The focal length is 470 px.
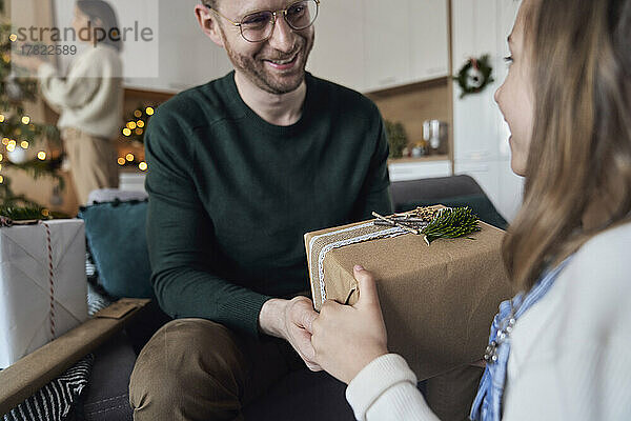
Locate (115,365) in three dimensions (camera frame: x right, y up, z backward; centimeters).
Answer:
(-32, -25, -76)

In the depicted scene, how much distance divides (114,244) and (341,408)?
0.58 meters

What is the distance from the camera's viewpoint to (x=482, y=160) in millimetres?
3066

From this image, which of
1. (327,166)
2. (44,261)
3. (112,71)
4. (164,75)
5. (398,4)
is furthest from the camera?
(398,4)

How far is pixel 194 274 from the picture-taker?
77 cm

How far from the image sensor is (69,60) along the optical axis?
6.81ft

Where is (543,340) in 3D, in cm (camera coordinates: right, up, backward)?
(16, -9, -33)

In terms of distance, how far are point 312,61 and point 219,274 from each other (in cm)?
50

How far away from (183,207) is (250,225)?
0.12 meters

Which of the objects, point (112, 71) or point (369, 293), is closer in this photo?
point (369, 293)

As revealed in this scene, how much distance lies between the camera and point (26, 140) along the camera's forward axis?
2.29 m

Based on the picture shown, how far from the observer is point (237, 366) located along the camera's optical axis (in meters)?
0.65

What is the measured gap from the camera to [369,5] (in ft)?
5.85

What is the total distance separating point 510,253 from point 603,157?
0.11 meters

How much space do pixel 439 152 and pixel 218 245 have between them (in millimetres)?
2783

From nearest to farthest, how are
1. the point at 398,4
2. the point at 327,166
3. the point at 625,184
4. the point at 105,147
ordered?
1. the point at 625,184
2. the point at 327,166
3. the point at 105,147
4. the point at 398,4

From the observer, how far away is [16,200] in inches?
95.7

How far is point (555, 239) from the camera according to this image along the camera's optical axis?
14.9 inches

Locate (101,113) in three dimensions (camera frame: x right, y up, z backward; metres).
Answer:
(-0.89, 0.40, -1.97)

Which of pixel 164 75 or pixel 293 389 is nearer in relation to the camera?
pixel 293 389

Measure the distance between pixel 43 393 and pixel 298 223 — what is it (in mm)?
466

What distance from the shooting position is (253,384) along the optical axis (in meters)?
0.73

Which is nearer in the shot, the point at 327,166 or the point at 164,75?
the point at 327,166
